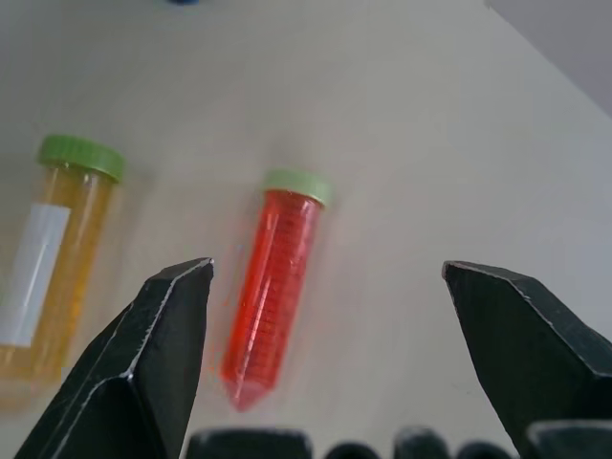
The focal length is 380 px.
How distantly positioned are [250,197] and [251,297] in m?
0.057

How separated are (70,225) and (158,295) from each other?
0.118 m

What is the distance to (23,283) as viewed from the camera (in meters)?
0.156

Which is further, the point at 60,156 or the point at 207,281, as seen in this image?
the point at 60,156

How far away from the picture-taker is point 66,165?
0.165m

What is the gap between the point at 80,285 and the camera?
17.2cm

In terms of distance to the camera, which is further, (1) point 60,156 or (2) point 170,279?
(1) point 60,156

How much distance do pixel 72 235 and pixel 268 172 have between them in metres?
0.100

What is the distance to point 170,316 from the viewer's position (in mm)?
70

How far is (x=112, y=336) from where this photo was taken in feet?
0.207

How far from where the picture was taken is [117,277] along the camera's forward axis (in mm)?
181

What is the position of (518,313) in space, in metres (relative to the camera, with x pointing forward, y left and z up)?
(0.071, -0.041, -0.016)

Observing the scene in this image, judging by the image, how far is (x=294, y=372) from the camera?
0.195m

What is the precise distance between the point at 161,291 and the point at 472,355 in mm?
71

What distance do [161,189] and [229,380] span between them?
3.93 inches

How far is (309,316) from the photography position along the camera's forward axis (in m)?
0.202

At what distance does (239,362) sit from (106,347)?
11.8 centimetres

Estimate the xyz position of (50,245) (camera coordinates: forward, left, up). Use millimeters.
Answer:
(158, 107, -7)

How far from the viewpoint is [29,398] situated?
0.543 feet

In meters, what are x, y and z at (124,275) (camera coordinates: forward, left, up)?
(0.182, 0.086, -0.022)

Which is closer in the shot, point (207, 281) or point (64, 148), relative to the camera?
point (207, 281)
